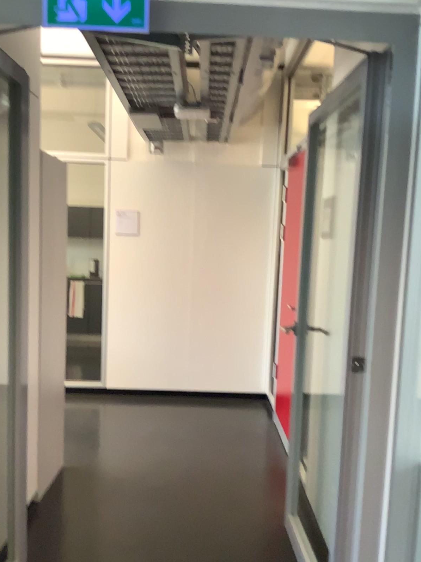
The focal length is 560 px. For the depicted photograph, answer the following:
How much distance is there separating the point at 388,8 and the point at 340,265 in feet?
3.62

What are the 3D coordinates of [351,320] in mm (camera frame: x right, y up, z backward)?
(487, -138, -1944)

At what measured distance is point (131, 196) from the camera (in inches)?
198

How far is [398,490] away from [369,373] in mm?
402

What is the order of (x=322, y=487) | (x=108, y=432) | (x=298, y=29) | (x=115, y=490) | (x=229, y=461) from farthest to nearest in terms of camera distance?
(x=108, y=432), (x=229, y=461), (x=115, y=490), (x=322, y=487), (x=298, y=29)

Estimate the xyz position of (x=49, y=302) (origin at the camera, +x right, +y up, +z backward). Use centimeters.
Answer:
(-89, -12, -312)

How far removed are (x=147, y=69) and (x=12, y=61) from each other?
77cm

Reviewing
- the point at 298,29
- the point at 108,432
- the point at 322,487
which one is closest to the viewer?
the point at 298,29

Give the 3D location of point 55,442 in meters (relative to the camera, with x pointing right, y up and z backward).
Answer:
(-0.95, -0.99, -3.42)

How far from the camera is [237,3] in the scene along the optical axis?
1714 mm

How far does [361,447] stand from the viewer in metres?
1.89

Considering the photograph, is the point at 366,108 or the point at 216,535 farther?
the point at 216,535

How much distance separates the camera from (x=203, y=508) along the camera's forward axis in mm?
3055

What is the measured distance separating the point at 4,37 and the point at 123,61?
0.73 m

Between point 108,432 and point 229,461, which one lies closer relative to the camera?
point 229,461

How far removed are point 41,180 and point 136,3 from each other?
145 centimetres

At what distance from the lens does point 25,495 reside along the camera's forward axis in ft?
7.83

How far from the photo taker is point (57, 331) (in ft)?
11.0

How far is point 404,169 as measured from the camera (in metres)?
1.77

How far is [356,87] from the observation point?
2.04 metres

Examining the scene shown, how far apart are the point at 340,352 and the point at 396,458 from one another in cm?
54

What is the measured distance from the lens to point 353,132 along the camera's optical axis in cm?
242
